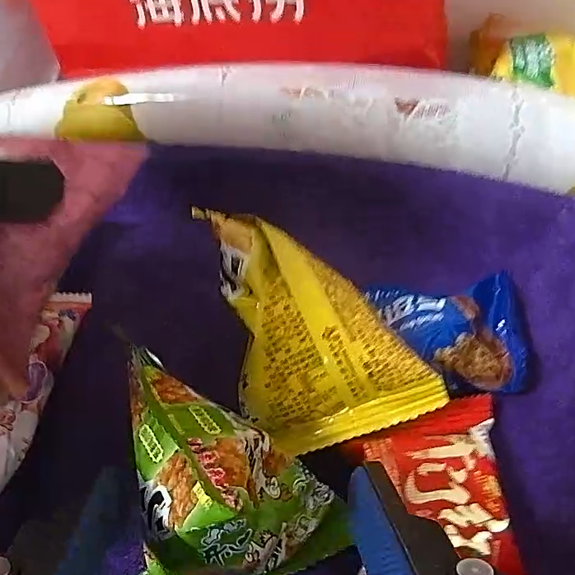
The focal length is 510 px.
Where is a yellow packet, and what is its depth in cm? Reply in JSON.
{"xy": [326, 377], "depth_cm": 14.2}
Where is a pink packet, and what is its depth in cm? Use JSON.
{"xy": [6, 418], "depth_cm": 16.3}
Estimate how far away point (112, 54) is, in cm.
25.1
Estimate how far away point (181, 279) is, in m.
0.218
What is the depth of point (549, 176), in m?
0.166
